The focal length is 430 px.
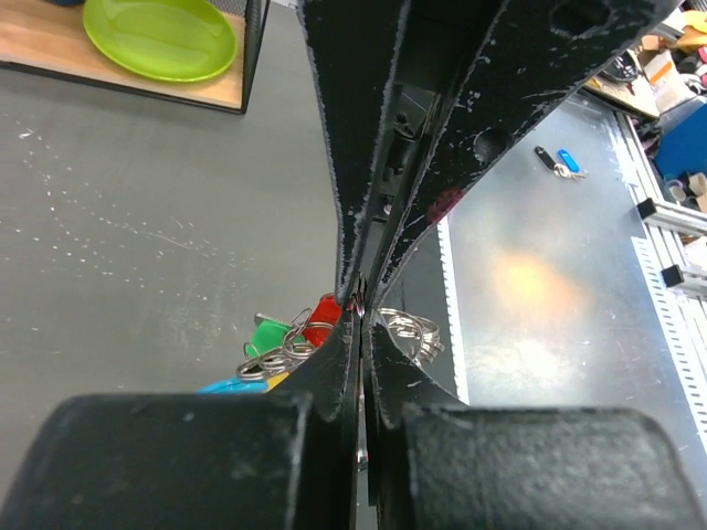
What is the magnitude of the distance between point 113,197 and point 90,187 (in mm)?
21

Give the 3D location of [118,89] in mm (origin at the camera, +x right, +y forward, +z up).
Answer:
(-248, 440, 181)

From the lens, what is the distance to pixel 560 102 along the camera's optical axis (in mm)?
79

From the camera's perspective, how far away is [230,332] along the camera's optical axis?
0.377 m

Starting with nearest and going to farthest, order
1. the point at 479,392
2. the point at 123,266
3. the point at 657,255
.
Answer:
1. the point at 123,266
2. the point at 479,392
3. the point at 657,255

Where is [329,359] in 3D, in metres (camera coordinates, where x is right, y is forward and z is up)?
(-0.007, 0.098, -0.021)

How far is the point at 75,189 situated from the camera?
381mm

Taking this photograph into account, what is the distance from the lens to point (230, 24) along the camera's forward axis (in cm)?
49.8

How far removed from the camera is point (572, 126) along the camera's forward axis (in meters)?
0.753

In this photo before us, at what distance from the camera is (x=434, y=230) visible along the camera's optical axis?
0.519 meters

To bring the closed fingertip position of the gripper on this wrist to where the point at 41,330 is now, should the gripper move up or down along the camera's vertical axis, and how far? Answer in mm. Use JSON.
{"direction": "down", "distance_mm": 30}

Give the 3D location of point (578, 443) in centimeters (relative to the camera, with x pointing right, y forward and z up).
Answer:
(1.6, 3.2, -1.3)

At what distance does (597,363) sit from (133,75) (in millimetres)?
619

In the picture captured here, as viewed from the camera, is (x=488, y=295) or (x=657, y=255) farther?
(x=657, y=255)

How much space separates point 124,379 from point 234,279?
122 millimetres

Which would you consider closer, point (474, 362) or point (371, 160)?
point (371, 160)

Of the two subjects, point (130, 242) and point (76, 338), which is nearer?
point (76, 338)

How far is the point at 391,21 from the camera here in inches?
2.84

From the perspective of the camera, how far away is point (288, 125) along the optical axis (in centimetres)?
50.9

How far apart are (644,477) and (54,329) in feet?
1.288

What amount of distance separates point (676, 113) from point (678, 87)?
156 millimetres

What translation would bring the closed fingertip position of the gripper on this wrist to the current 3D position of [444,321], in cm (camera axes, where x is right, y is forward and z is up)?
(9.1, 31.4, -4.1)

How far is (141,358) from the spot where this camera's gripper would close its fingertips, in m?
0.265

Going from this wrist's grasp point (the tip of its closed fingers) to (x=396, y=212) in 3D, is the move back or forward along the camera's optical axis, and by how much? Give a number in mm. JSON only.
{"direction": "back", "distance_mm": 27}

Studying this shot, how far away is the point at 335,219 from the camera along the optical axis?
47.5 cm

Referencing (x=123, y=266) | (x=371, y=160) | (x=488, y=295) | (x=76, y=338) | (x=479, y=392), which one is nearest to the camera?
(x=371, y=160)

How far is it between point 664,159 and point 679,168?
0.373 feet
